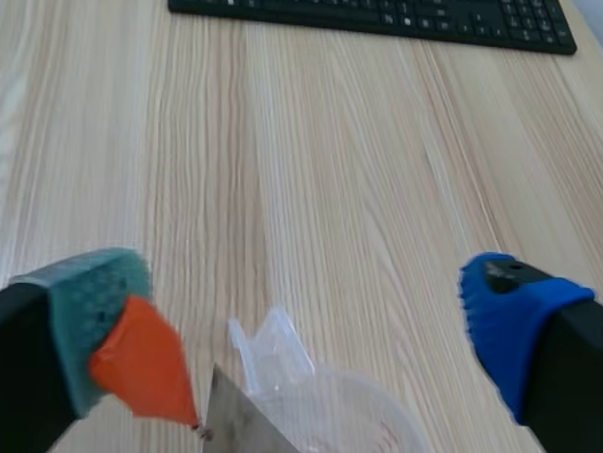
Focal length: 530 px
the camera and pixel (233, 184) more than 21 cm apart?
Yes
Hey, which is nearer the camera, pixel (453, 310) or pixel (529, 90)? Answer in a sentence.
In the depth comparison of pixel (453, 310) and pixel (529, 90), the closer one is pixel (453, 310).
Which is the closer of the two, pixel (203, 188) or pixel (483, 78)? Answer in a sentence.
Between pixel (203, 188) and pixel (483, 78), the one that comes first in depth is pixel (203, 188).
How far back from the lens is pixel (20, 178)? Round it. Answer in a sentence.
In this image, the depth of pixel (20, 178) is roughly 37 cm.
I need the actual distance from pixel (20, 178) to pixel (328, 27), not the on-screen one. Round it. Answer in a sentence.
The distance from pixel (20, 178) to pixel (328, 27) is 30 cm.
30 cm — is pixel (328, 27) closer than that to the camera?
No
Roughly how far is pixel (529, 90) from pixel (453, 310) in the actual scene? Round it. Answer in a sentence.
A straight line from pixel (529, 90) to pixel (453, 310) would be 27 cm long.
